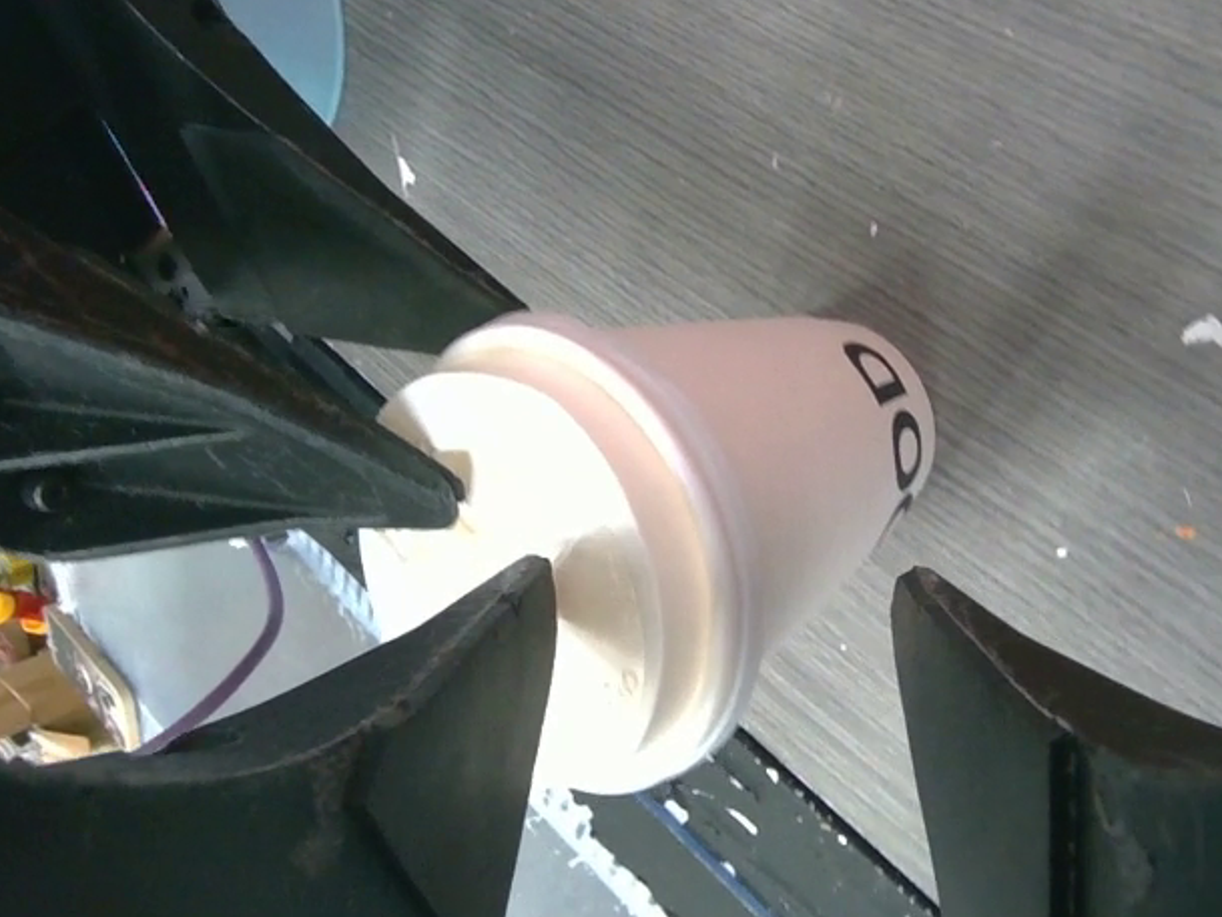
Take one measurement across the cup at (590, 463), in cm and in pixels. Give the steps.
Physical span: about 7.9 cm
Endpoints: (447, 350), (796, 627)
Span in pixels = sqrt((796 - 447)^2 + (627 - 350)^2) = 446 px
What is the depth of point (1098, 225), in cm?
19.2
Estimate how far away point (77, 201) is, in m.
0.162
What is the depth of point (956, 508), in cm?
23.3
